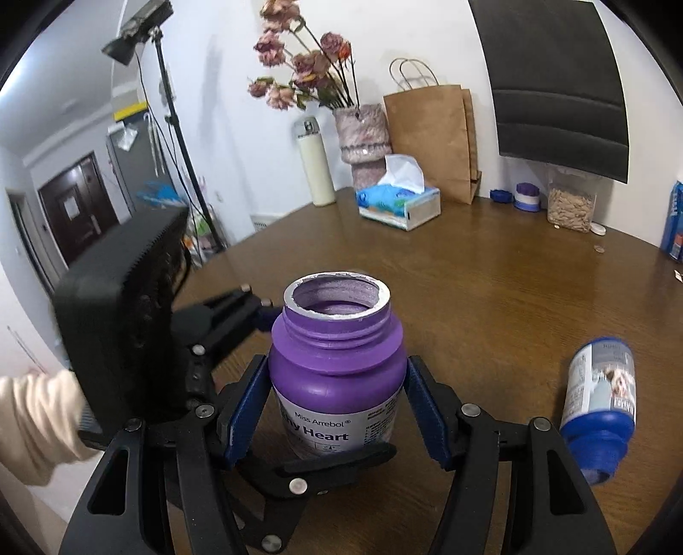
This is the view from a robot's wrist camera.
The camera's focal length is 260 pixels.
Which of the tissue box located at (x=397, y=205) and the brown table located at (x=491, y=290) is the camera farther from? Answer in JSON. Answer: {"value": "tissue box"}
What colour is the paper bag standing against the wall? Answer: The paper bag is brown.
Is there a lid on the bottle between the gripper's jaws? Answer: No, the bottle's mouth is open and has no lid on it.
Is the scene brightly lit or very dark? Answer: The scene is brightly lit, with the table and the objects on it easy to see.
